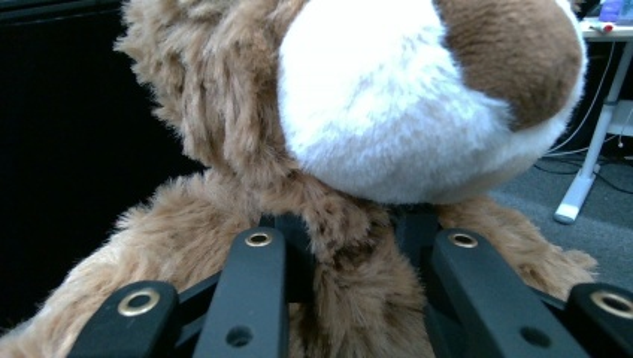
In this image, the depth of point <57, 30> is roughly 31 inches.
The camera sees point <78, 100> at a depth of 34 inches.
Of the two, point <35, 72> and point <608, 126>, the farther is point <608, 126>.
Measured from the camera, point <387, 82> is 3 inches away.
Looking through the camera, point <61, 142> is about 34 inches away.
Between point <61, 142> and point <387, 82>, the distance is 42 inches.
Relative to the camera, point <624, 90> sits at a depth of 52 inches.
